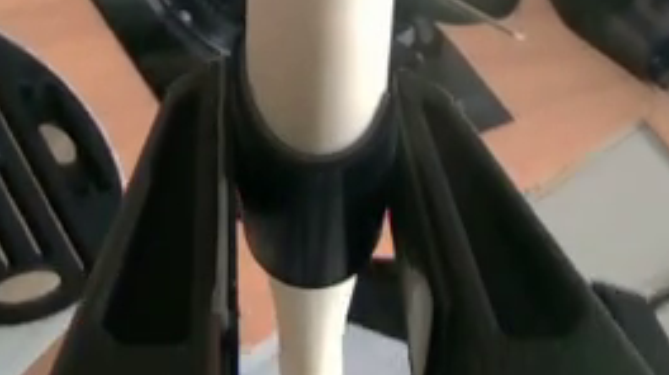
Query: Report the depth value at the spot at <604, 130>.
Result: 1348 mm
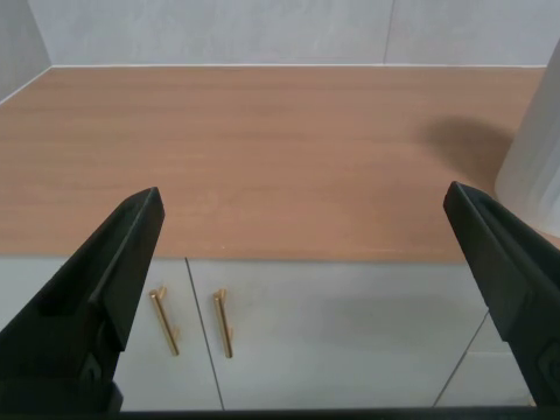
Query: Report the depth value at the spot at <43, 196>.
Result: 490 mm
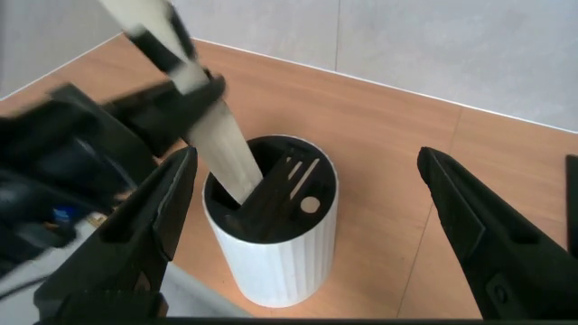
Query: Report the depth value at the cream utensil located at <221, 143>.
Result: 272 mm
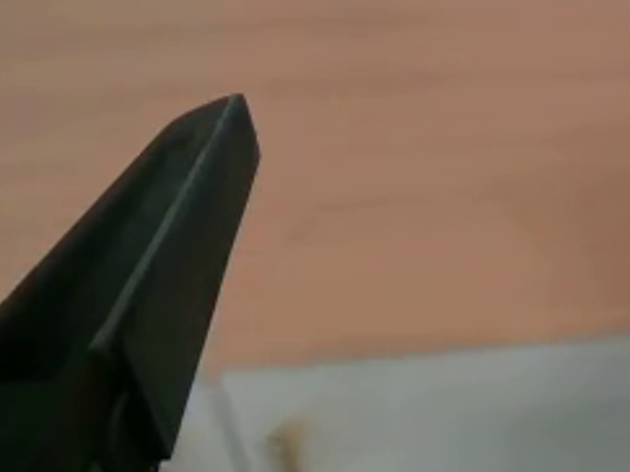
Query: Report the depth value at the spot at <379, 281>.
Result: 497 mm
